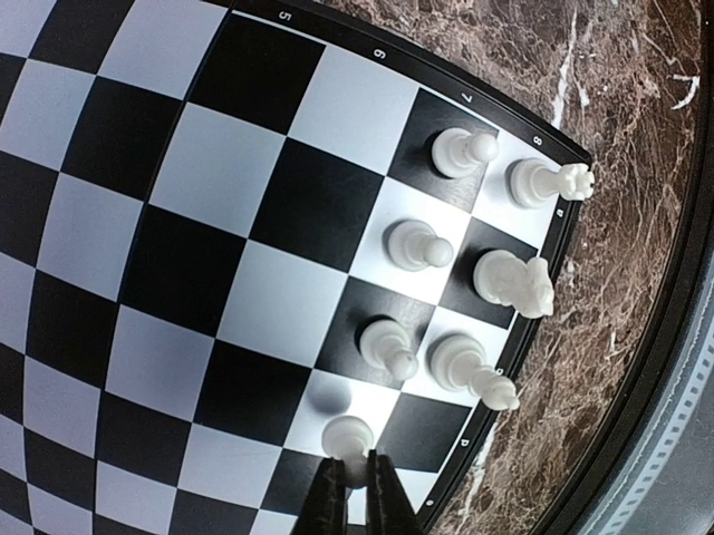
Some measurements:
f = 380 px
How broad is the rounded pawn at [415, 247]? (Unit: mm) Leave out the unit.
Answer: 14
